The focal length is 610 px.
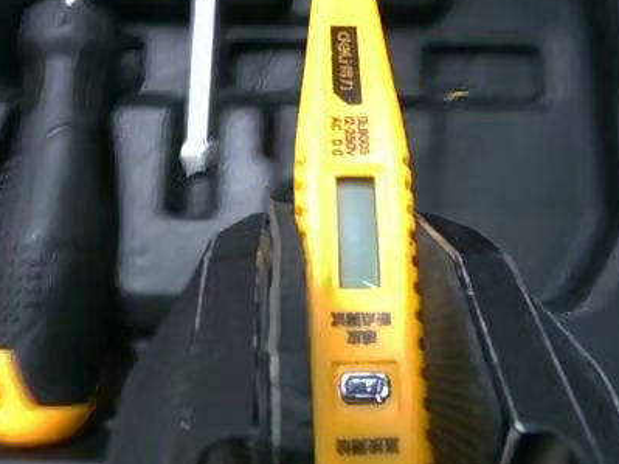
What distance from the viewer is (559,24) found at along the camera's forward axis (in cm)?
14.2

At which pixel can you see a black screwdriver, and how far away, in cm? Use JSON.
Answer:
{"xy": [39, 258], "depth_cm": 12.4}

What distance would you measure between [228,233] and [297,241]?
12 mm

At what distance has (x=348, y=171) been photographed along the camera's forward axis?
8.7 cm

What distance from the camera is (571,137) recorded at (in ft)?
0.451

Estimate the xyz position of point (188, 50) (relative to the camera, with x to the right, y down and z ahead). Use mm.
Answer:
(-28, -42, 140)

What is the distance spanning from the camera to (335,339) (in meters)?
0.080

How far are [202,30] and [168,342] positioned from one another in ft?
0.304

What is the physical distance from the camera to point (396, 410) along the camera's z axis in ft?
0.256

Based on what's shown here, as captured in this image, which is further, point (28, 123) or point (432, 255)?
point (28, 123)

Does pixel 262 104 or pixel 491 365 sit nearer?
pixel 491 365

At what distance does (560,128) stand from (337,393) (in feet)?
0.302

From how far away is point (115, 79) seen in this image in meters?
0.137

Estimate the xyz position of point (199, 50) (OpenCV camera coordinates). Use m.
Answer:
(-0.025, -0.041, 0.135)

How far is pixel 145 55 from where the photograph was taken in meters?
0.140

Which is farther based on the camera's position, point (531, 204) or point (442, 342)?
point (531, 204)

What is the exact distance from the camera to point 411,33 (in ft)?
0.463
